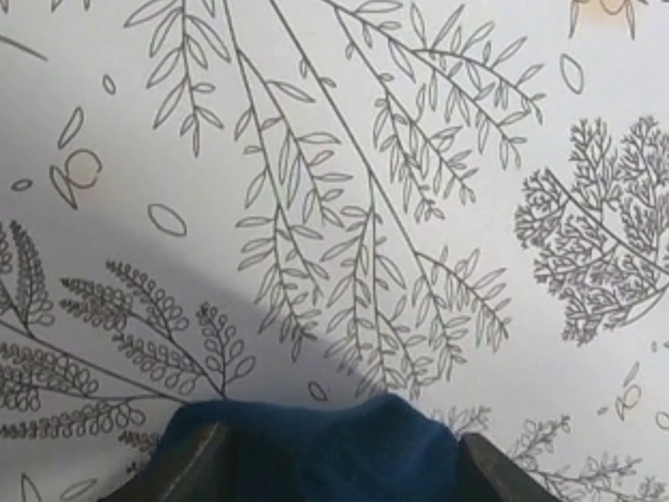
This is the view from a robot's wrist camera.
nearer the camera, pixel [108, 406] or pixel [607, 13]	pixel [108, 406]
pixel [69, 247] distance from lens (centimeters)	14.0
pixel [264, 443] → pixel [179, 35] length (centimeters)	7.4
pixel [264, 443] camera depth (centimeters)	15.8
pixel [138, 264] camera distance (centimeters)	14.6
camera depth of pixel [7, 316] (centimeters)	13.8
